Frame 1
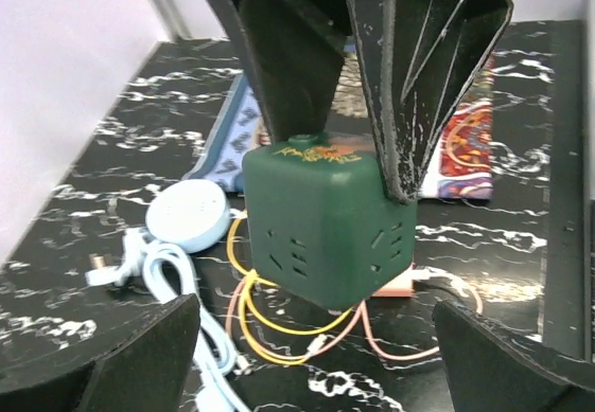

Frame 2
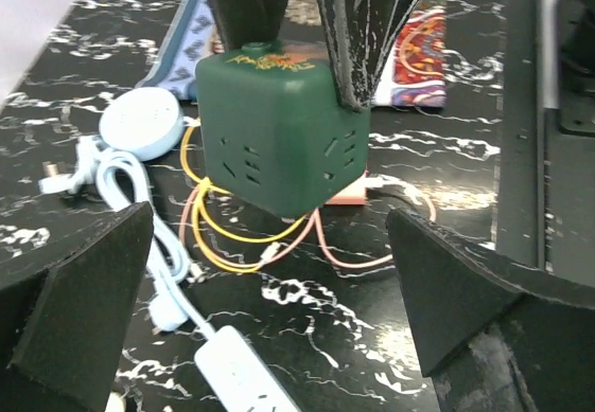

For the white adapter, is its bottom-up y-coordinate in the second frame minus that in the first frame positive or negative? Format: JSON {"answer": "positive"}
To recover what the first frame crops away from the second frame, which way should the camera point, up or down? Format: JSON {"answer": "down"}
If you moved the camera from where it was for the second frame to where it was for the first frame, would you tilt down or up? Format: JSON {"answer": "up"}
